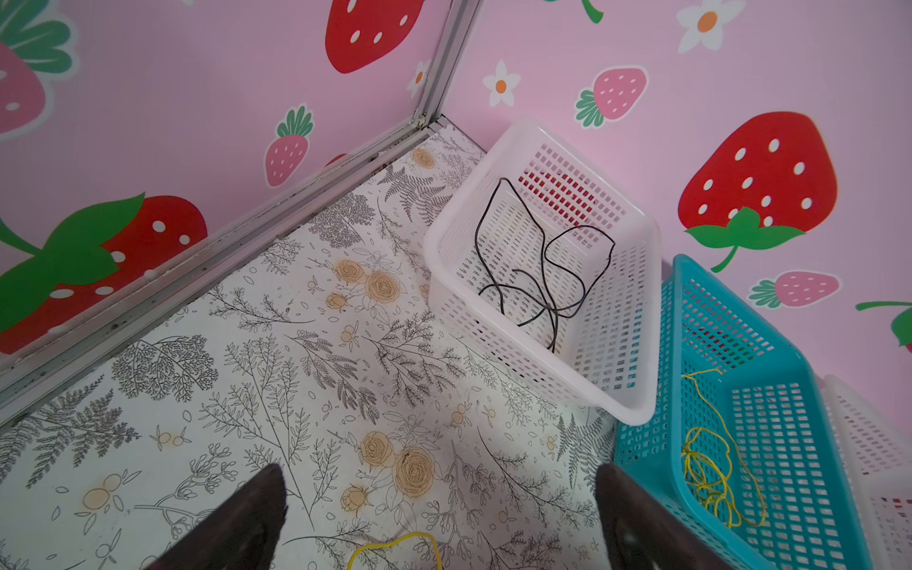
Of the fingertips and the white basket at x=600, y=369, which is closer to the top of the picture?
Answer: The white basket at x=600, y=369 is closer to the top edge than the fingertips.
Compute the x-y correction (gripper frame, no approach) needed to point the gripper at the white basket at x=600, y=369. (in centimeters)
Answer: Move the gripper 18 centimeters right and 14 centimeters down.
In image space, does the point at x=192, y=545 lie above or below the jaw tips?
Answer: In the image, the point at x=192, y=545 is below the jaw tips.
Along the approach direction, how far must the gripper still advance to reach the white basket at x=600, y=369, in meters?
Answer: 0.23 meters forward.
